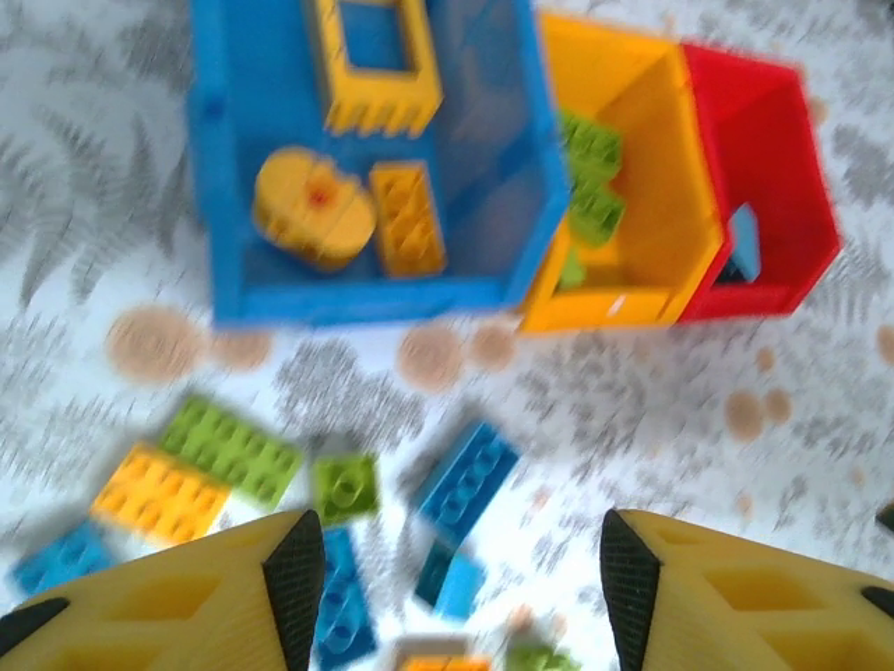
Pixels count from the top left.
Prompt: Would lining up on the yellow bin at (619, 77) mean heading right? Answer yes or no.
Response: yes

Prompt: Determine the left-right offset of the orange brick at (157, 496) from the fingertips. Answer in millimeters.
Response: 134 to the left

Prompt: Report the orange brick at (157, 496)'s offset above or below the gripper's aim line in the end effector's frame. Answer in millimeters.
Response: 98 down

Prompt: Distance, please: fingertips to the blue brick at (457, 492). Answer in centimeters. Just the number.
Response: 20.7

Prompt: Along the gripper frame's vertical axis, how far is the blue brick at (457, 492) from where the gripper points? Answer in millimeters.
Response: 133 down

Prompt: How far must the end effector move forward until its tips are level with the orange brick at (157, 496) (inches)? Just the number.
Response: 4.5

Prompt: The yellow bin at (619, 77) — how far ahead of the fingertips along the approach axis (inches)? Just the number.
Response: 13.1

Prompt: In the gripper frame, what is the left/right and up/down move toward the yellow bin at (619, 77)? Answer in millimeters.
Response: 109 to the right / 70 up

